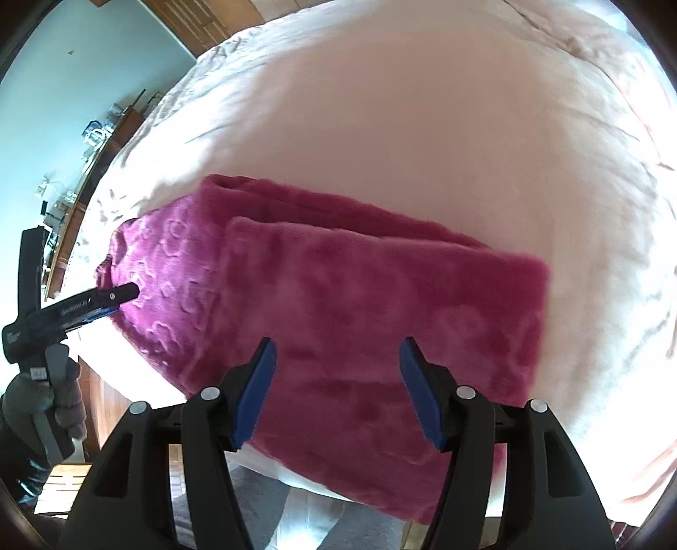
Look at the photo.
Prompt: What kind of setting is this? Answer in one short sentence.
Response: It is a bedroom with a bed covered in pale bedding.

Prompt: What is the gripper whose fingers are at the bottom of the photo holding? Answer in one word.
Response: Nothing

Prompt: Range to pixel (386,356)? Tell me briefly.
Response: It's roughly 0.166 m from the lens.

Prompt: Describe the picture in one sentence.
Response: A folded magenta plush blanket lies on a pale, rumpled bed, with black gripper fingers at the bottom of the view and a gloved hand holding another black gripper at the left.

